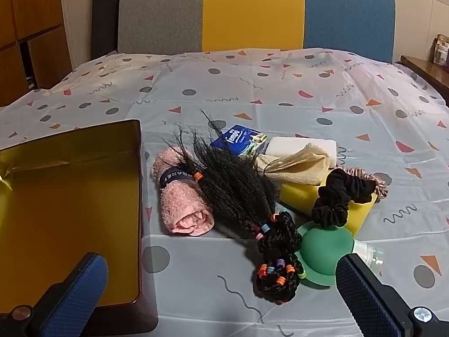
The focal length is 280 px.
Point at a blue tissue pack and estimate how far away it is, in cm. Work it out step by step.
Pixel: (234, 137)
Opposite edges: (223, 133), (258, 148)
Size in the image = sqrt((258 - 223)^2 + (148 - 133)^2) = 38 px
Actual size ≈ 5.4 cm
Distance from the camera = focal length * actual size / size in the image = 280 * 5.4 / 38 = 39.8 cm
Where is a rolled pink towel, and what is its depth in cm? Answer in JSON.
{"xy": [181, 202], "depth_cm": 26.2}
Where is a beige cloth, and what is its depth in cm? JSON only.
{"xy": [295, 164], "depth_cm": 29.6}
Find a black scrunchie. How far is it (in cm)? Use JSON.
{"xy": [341, 197], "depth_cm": 23.6}
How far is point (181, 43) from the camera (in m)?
0.976
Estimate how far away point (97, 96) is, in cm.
58.8
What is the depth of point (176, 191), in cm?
27.3
